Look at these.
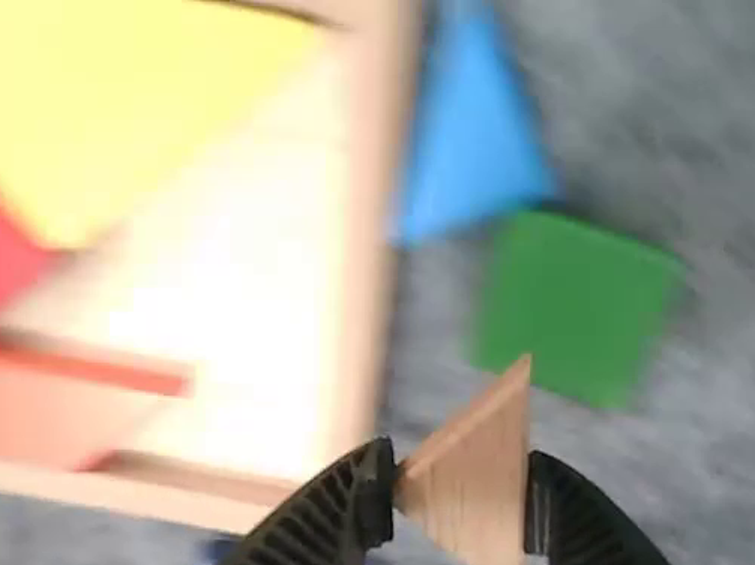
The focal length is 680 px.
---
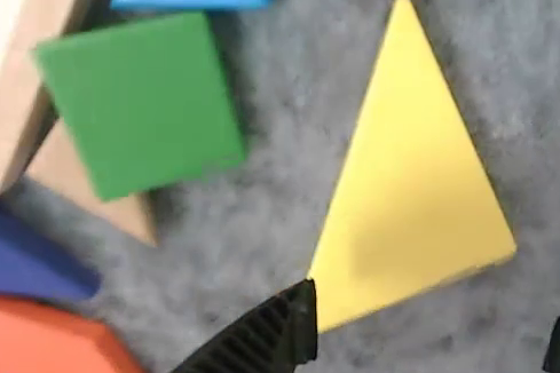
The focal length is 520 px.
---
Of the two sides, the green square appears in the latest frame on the left.
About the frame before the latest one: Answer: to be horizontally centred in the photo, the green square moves left.
